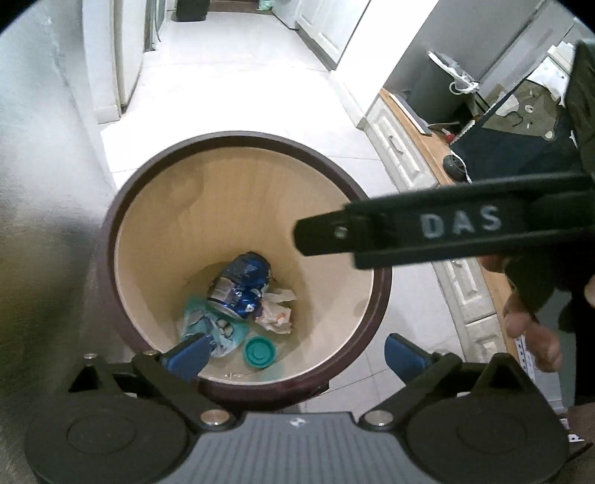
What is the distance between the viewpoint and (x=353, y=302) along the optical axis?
0.891ft

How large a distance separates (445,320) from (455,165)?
0.553 metres

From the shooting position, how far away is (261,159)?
284 millimetres

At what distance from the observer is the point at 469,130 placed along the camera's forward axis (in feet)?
2.436

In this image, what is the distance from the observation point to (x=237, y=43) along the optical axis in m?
1.292

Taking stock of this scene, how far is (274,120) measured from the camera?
40.90 inches

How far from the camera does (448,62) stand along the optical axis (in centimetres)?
74.6

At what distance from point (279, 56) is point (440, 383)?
1846 millimetres

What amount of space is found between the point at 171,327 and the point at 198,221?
154mm

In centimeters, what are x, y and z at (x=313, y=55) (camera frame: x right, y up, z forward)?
(10.9, 145.2, 144.7)

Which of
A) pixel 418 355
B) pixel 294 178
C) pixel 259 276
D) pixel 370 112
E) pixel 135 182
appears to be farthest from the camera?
pixel 370 112

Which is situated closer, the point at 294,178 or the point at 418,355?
the point at 418,355

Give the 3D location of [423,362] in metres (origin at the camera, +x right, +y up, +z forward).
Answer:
(0.051, -0.037, 0.101)

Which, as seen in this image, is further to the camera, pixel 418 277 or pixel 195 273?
pixel 418 277

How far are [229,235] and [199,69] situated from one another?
1245 mm

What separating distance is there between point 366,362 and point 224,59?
1.611 meters

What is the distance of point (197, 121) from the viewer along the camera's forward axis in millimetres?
920

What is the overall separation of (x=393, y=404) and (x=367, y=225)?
0.055m

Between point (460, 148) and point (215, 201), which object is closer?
point (215, 201)

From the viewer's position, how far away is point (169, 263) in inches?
13.08

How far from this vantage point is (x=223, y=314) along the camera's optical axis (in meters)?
0.406

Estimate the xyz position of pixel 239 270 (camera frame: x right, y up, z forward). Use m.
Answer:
(-0.089, 0.001, 0.424)

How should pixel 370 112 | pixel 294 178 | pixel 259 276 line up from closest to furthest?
pixel 294 178 → pixel 259 276 → pixel 370 112
